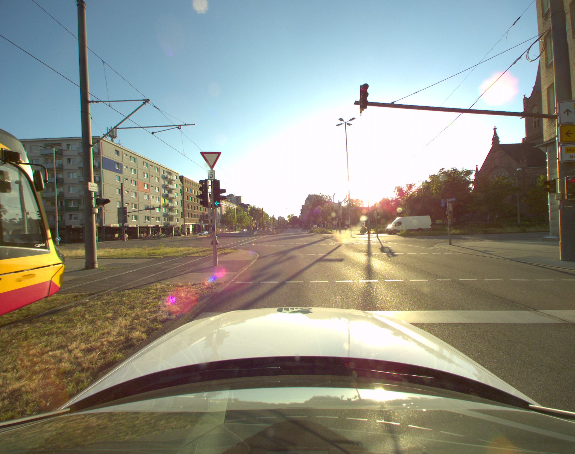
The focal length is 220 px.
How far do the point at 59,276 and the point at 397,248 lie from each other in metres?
15.6

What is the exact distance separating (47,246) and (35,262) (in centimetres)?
39

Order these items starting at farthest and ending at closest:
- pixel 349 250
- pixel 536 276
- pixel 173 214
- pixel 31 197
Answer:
pixel 173 214 → pixel 349 250 → pixel 536 276 → pixel 31 197

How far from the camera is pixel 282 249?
48.6 feet

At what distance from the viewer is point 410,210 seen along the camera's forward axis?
7333 centimetres

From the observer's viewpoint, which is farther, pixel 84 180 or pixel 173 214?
pixel 173 214

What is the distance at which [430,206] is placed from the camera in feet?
181

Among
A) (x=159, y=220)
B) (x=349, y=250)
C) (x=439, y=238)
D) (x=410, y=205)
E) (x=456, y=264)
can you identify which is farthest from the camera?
(x=410, y=205)

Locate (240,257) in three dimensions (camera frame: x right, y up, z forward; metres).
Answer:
(-2.62, -1.62, 11.01)

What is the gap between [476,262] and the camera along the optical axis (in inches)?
340

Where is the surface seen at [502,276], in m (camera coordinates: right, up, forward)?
(6.06, -1.45, 6.19)

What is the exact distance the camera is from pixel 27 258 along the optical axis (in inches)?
146

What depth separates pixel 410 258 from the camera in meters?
9.78

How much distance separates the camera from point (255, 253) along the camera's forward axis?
41.4 ft

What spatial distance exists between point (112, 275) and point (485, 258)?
15.4 metres

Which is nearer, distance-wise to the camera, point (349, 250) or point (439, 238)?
point (349, 250)

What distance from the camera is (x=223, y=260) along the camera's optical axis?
10.1m

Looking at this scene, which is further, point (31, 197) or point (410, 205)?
point (410, 205)

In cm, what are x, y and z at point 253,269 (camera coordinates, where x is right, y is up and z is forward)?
(-140, -158, 790)

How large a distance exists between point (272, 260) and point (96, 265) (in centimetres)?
736

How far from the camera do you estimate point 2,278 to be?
3326 millimetres

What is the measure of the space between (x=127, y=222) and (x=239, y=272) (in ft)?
182

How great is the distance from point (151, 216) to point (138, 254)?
53.1m
